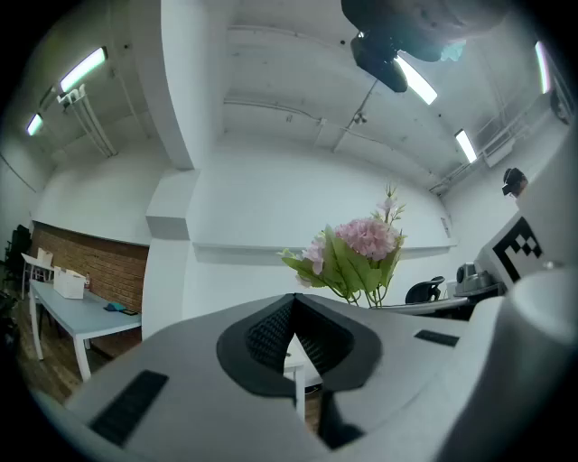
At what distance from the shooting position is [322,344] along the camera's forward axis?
2.84 inches

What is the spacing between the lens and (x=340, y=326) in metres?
0.061
